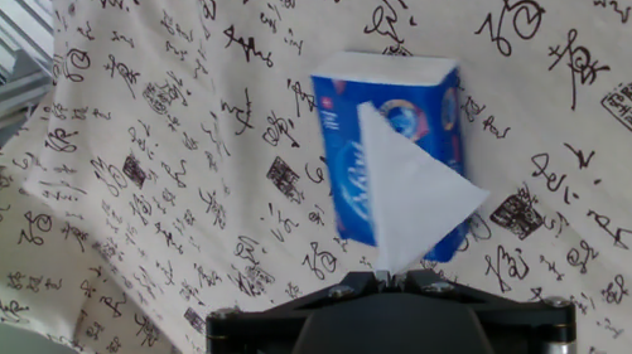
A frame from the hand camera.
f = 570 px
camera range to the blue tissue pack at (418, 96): 33 centimetres
